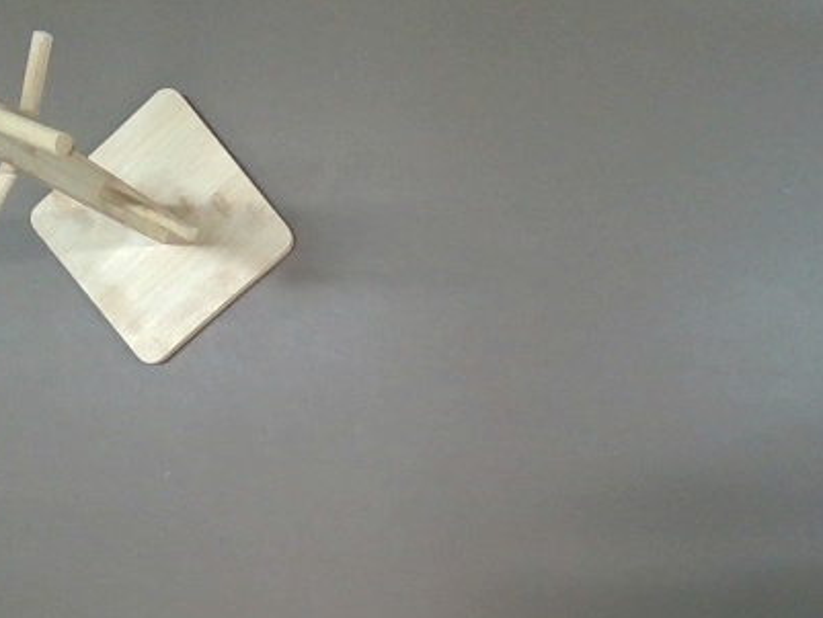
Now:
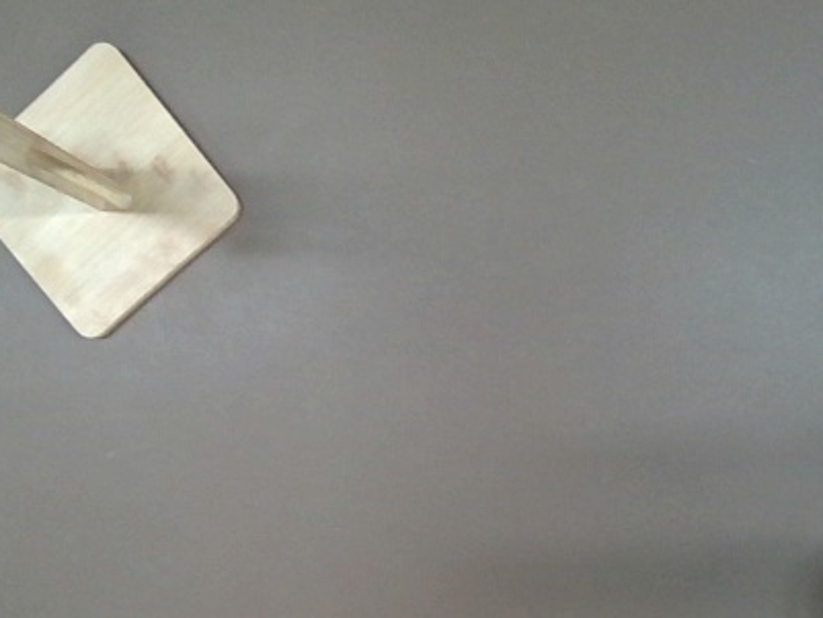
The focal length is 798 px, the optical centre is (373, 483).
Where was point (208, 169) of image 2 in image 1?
[263, 204]
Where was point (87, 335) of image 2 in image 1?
[147, 361]
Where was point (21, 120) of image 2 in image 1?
[93, 159]
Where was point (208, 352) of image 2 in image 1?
[261, 376]
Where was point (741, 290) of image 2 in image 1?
[780, 315]
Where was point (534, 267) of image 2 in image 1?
[575, 295]
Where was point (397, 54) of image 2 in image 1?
[443, 94]
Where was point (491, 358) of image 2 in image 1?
[534, 382]
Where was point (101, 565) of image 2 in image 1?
[156, 580]
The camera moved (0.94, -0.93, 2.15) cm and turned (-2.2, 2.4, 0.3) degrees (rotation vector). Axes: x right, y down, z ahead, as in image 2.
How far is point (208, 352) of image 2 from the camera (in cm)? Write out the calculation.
In image 1: (261, 376)
Lens distortion: small
Without the rotation = (261, 376) rotated by (2.2, -2.4, -0.3) degrees = (225, 344)
Disparity in x = 225 - 208 = 17 px
Pixels from centre = 225 - 373 = -148 px
Depth = (focal length × move right - pixels from centre × move ahead) / disparity = (798 × 0.94 - (-148) × 2.15) / 17 = (750.12 - (-318.2)) / 17 = 1068.32 / 17 = 62.8 cm
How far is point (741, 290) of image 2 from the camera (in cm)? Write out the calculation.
In image 1: (780, 315)
Lens distortion: small
Without the rotation = (780, 315) rotated by (2.2, -2.4, -0.3) degrees = (741, 284)
Disparity in y = 284 - 290 = -6 px, too small to triangulate
Depth by eye ≈ 59.4 cm
